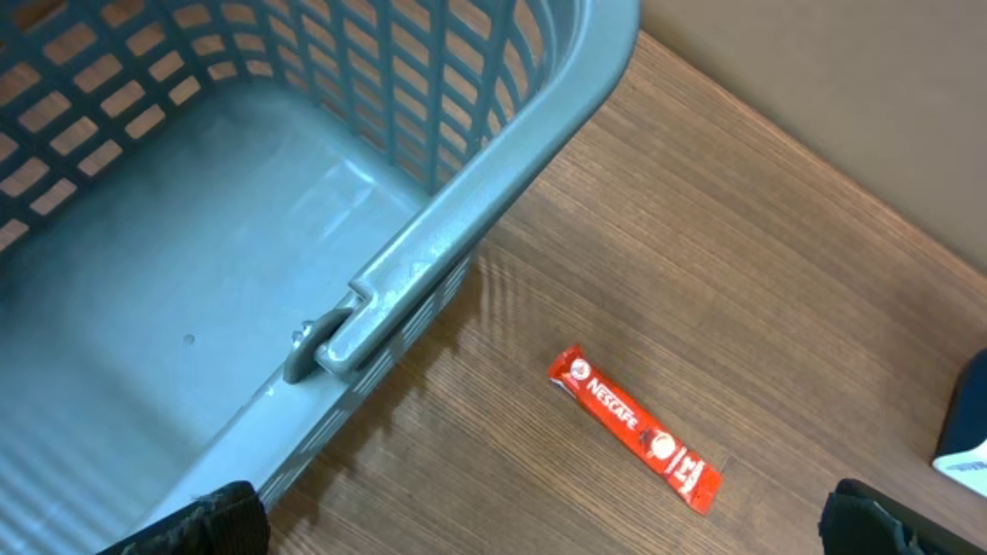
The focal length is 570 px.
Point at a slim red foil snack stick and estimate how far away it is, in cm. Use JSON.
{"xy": [691, 476], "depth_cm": 41.9}
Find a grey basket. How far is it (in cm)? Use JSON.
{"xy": [266, 155], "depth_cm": 40.4}
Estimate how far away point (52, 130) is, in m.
0.325
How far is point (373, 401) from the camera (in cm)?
40.4
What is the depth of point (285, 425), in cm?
13.4
